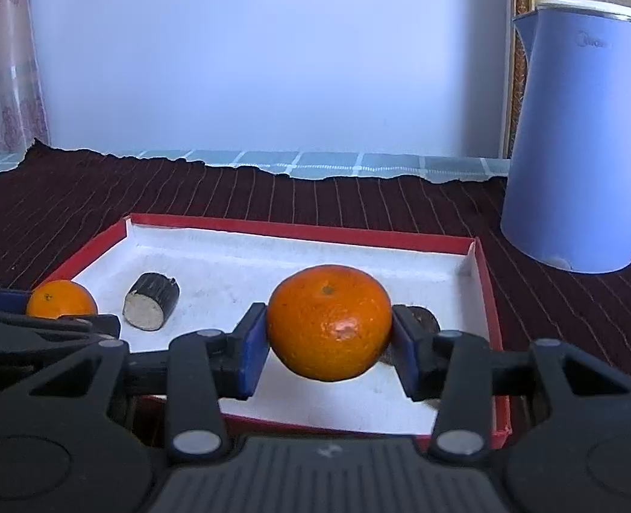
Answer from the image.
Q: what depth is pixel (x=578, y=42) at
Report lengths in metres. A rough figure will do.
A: 0.28
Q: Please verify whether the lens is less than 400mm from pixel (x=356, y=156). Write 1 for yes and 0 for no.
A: 0
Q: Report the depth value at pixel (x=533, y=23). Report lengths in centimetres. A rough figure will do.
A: 33
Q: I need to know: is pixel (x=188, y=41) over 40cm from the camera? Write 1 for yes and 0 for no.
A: 1
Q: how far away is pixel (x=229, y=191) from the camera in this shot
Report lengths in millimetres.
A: 527
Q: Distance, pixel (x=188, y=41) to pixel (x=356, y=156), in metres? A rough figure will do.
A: 0.52
